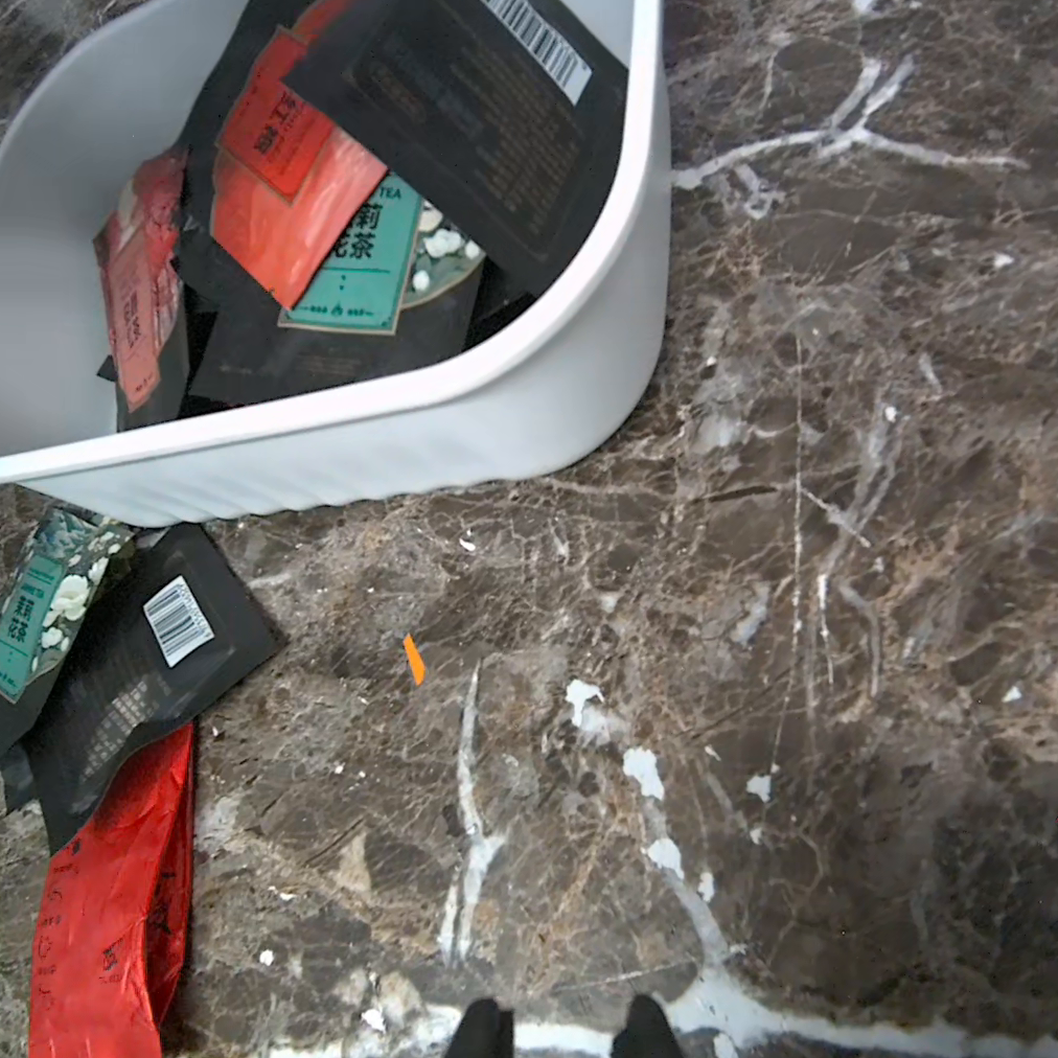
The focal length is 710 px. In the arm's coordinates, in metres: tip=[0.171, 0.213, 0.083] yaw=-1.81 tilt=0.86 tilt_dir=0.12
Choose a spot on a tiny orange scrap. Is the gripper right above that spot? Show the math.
Tiny orange scrap: pixel (413, 662)
Where the gripper would land: (553, 1021)
Error right in the picture ≈ -0.075 m
Error up in the picture ≈ 0.073 m
Picture right, in the arm's axes = (cos(yaw), sin(yaw)) = (cos(-1.81), sin(-1.81)) = (-0.237, -0.972)
Picture up, in the arm's axes = (-sin(yaw), cos(yaw)) = (0.972, -0.237)
Move = error right × picture right + error up × picture up = -0.075 × (-0.237, -0.972) + 0.073 × (0.972, -0.237) = (0.089, 0.056) m
Goal = tip + move = (0.171, 0.213) + (0.089, 0.056) = (0.260, 0.269) m
Length of the move = √(0.089² + 0.056²) = 0.105 m
Lined up (within 0.02 m)? 0.105 ≥ 0.02, so no
